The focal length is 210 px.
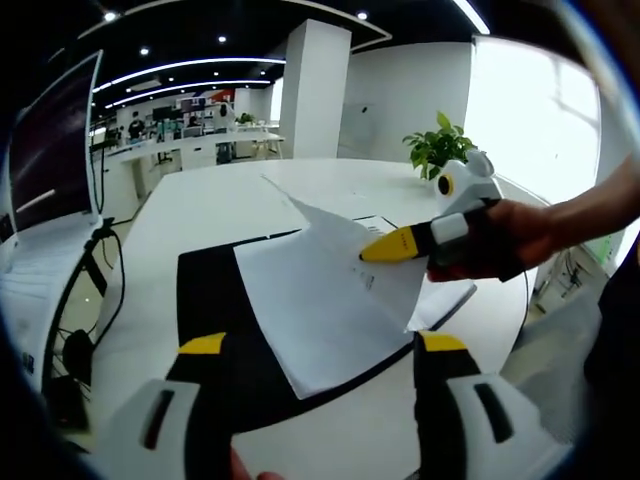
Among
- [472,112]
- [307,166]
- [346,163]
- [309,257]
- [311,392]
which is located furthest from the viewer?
[472,112]

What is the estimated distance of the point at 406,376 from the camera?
0.20 metres

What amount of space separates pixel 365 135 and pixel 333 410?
3.55 meters

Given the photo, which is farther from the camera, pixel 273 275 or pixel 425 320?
pixel 273 275

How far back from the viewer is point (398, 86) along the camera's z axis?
7.612 feet

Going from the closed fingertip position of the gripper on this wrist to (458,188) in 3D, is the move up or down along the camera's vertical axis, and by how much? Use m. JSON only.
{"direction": "up", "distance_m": 0.112}

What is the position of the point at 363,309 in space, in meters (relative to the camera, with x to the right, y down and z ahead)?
(0.057, 0.095, 0.275)

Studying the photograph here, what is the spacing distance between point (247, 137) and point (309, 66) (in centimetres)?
129.7

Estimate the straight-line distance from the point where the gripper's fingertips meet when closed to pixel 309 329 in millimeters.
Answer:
140

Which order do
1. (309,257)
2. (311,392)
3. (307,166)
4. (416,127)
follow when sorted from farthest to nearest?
1. (416,127)
2. (307,166)
3. (309,257)
4. (311,392)

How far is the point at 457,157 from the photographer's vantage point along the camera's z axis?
0.71 m

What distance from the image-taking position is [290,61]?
222.2cm

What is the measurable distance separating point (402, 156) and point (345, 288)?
288.1cm

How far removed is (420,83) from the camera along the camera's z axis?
203.8 cm

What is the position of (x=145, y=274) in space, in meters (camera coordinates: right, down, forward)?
(-0.315, 0.061, 0.273)

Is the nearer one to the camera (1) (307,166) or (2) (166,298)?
(2) (166,298)

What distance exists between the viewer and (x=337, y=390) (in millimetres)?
181

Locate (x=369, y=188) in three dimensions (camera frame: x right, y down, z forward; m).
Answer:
(0.177, -0.194, 0.760)

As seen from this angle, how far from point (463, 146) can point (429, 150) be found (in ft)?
0.57

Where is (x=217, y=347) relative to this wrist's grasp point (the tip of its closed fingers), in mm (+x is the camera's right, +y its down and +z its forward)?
(-54, -7, -33)

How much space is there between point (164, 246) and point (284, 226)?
0.27 m

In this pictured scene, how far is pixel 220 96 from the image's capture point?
525.8cm

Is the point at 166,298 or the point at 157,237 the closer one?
the point at 166,298

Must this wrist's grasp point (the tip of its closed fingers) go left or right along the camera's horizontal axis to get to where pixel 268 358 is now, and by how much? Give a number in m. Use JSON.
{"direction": "left", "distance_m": 0.064}

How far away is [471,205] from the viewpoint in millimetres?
171

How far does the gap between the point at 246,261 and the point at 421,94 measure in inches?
119.08

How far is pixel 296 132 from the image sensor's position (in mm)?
2591
